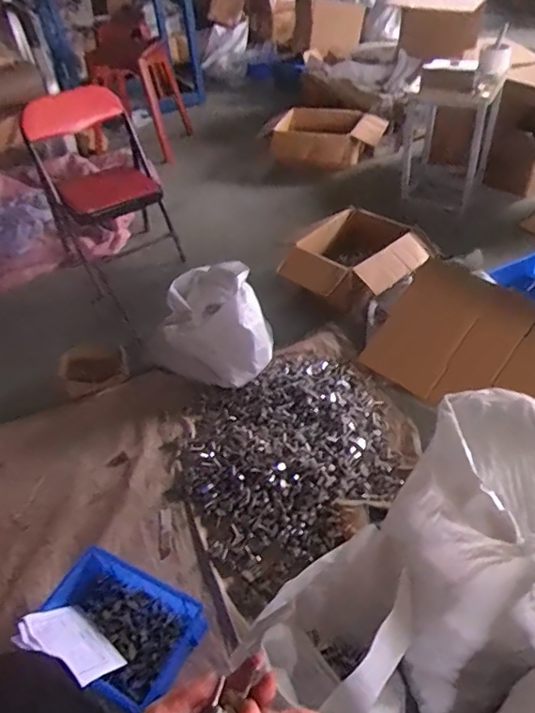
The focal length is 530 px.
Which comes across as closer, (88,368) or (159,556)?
(159,556)

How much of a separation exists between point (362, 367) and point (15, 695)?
987 millimetres

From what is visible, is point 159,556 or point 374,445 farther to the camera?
point 374,445

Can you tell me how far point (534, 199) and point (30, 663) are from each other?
2.087 m

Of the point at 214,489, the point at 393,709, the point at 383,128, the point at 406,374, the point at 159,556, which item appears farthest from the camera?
the point at 383,128

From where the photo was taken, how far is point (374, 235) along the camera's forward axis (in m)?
1.730

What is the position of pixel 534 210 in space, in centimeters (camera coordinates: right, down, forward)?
(98.7, -54.0, 194.4)

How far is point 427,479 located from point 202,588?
0.493 meters

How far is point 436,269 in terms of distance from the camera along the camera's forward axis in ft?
4.424

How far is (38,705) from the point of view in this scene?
518mm

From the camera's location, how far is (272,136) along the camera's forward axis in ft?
8.226

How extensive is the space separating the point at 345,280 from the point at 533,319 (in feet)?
1.634

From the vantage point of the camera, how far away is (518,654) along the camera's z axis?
72.9 cm

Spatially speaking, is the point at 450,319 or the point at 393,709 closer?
the point at 393,709

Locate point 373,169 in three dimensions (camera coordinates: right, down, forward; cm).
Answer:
(48.1, -85.4, 239.6)

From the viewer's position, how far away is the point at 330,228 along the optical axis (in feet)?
5.472

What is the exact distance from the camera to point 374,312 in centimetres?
151.2

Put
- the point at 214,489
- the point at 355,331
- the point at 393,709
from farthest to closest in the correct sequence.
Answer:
the point at 355,331
the point at 214,489
the point at 393,709

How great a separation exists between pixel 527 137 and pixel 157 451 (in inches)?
65.19

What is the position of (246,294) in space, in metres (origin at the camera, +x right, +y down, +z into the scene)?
(-0.053, -0.158, 1.331)

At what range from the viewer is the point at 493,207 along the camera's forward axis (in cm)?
197.9

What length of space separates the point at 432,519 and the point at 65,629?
2.033 ft

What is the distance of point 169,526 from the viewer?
3.450 feet
